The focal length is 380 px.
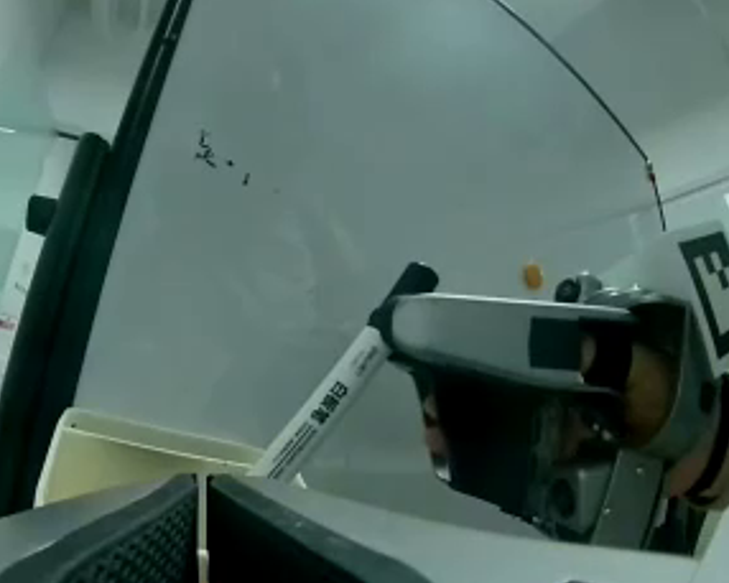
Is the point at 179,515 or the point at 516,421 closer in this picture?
the point at 179,515

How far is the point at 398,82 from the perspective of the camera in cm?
40.4

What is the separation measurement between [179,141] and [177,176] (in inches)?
1.15

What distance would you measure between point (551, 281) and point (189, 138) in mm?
462

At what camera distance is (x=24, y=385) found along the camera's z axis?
14.9 centimetres

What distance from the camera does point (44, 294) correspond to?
0.536 ft

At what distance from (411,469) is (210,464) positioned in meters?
0.198

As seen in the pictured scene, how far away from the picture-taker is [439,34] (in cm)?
49.1

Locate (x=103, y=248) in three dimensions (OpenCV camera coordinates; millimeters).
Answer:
(-154, -28, 194)

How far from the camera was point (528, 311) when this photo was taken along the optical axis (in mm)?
160

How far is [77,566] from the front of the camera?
0.155ft

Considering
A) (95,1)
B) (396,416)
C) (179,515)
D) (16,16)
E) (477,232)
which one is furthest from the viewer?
(95,1)

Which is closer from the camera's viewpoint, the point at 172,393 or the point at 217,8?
the point at 172,393

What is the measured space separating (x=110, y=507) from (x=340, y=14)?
0.471m

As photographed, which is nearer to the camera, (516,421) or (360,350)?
(360,350)

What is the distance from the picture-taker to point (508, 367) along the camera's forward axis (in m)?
0.157

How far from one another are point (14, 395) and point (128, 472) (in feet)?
0.278

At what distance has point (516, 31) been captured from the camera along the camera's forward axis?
678 mm

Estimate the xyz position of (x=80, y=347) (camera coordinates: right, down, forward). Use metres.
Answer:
(-0.159, 0.034, 0.177)

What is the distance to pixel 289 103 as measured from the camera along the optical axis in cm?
30.7

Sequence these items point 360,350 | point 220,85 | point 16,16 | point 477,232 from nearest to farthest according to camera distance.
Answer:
point 360,350, point 220,85, point 477,232, point 16,16

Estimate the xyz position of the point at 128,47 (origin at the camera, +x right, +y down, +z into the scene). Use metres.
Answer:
(-1.562, -1.865, 2.177)

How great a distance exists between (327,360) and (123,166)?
0.199 metres
